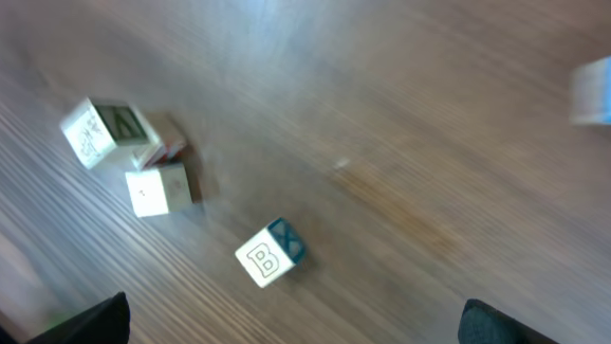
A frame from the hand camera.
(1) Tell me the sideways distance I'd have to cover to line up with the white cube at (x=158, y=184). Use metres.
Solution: 0.094 left
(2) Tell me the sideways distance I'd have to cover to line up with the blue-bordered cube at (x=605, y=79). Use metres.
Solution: 0.138 right
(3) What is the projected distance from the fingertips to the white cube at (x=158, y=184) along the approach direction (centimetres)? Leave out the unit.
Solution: 14.1
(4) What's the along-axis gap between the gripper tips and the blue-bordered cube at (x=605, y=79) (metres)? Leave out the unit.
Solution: 0.087
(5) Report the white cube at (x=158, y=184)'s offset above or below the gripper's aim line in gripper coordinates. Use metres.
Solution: 0.023 down
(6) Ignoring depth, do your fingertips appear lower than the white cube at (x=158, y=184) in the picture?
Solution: yes
